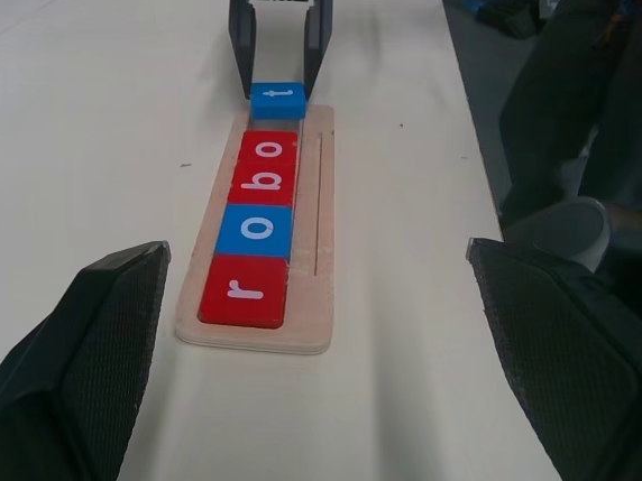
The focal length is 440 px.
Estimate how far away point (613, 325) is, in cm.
6.3
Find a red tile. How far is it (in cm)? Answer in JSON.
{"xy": [246, 287], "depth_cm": 18.0}
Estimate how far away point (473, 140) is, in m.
0.28
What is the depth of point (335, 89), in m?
0.32
